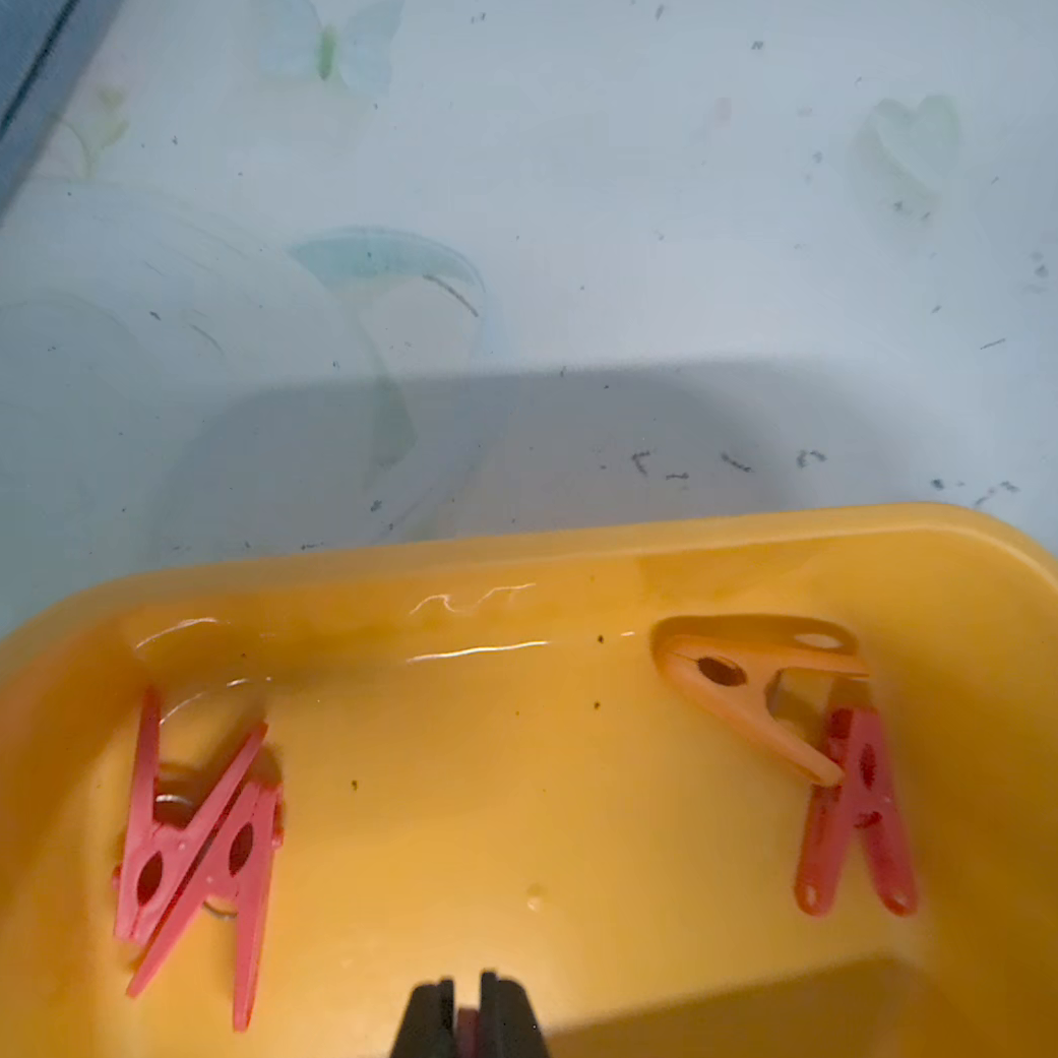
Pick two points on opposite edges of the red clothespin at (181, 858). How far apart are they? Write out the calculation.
Physical size ≈ 3.5 cm
Opposite edges: (124, 850), (269, 871)
Size in pixels = √((269 - 124)² + (871 - 850)²) = 147 px
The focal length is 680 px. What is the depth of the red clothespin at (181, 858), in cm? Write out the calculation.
Distance = focal length · physical size / size in pixels = 680 · 3.5 / 147 = 16.2 cm
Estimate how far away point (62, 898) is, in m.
0.156
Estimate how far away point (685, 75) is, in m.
0.217
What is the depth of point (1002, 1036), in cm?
17.4
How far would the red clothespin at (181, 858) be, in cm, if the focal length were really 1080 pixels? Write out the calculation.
Distance = focal length · physical size / size in pixels = 1080 · 3.5 / 147 = 25.7 cm
